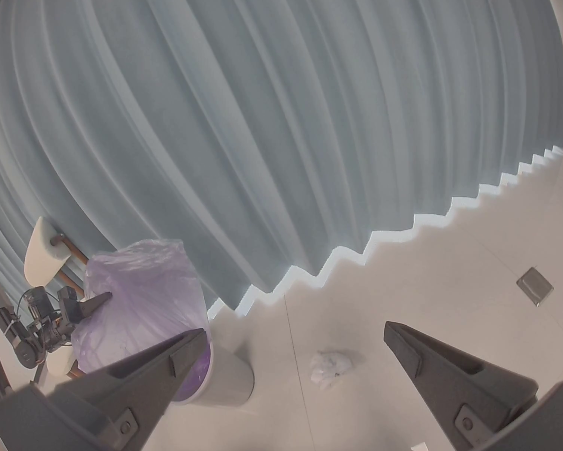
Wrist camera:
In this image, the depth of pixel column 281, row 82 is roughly 41.1 centimeters.
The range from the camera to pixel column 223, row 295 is 71.9 centimeters.
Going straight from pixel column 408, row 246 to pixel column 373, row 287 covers 23.0 centimeters.
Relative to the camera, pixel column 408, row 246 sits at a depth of 66.5 centimeters.
